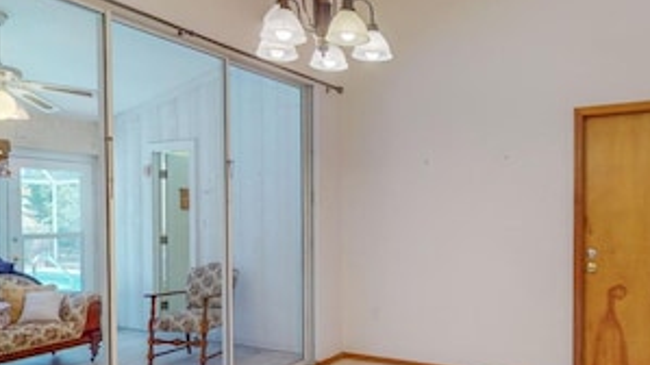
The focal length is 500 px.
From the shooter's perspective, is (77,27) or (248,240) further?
(248,240)

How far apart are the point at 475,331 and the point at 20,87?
3.30m

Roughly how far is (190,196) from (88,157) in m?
1.24

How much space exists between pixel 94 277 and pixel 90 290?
0.10 meters

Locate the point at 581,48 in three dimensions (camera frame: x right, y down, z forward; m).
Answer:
(1.87, -0.96, 3.45)

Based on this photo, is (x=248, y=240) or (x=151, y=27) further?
(x=248, y=240)

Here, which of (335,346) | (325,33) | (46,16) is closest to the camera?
(325,33)

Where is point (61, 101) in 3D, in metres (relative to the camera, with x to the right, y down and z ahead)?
(-1.35, -0.41, 3.10)

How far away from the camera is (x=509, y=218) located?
3.69 meters

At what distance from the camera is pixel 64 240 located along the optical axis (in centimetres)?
310

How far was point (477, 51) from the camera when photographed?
3913mm

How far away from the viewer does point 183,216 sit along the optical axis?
4.28 m

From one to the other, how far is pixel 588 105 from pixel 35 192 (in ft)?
11.4

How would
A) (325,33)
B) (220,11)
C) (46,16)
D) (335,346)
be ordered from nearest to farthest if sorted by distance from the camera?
(325,33) < (46,16) < (220,11) < (335,346)

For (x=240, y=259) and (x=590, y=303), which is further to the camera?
(x=240, y=259)

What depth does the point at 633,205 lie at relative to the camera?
3.19 m

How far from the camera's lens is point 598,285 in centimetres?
328

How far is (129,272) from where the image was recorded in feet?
13.4

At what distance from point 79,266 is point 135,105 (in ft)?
3.57

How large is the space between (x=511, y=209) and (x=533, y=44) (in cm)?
125

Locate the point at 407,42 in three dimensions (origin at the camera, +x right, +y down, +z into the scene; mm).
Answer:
(744, -1149, 4274)

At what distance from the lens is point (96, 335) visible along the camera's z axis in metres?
3.29

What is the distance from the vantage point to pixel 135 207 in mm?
3878
